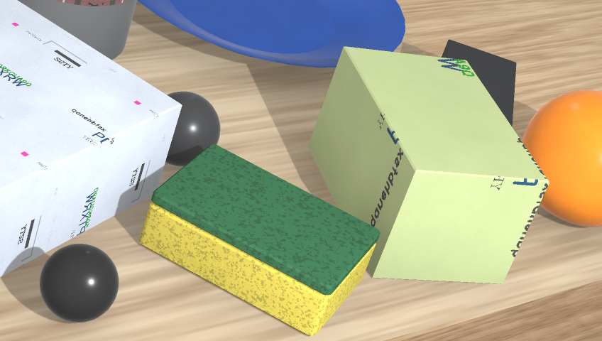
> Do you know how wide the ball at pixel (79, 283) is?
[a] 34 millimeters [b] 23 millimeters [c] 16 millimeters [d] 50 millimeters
a
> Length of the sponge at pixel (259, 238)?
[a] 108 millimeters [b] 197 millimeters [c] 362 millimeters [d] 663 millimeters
a
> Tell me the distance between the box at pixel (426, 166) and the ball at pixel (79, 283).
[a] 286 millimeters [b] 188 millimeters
b
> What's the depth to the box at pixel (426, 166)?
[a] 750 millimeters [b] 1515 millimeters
a
